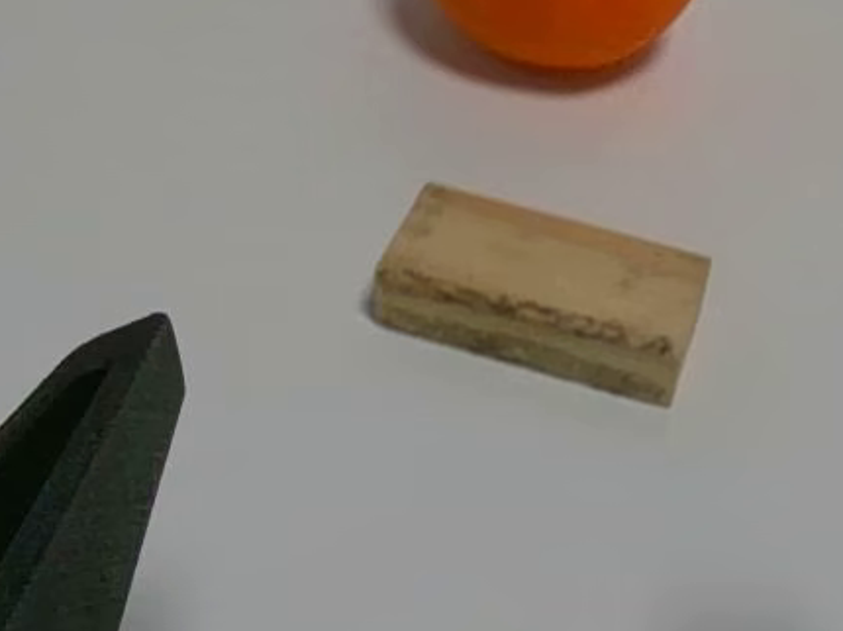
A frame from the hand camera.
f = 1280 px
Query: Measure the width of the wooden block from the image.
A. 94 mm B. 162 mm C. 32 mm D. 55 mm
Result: C
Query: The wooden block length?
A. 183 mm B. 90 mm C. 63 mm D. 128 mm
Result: C
